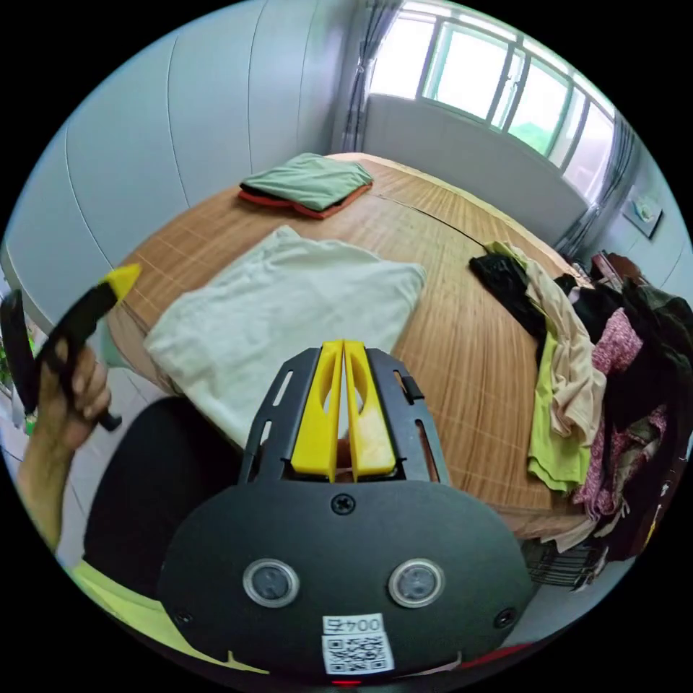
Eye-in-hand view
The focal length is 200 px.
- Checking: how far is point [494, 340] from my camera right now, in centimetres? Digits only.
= 31.6
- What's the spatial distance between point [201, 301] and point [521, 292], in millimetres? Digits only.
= 650
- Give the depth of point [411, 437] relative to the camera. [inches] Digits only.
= 2.6
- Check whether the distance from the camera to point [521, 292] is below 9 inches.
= nope
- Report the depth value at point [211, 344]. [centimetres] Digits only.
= 21.3
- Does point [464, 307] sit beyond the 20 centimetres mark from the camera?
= yep
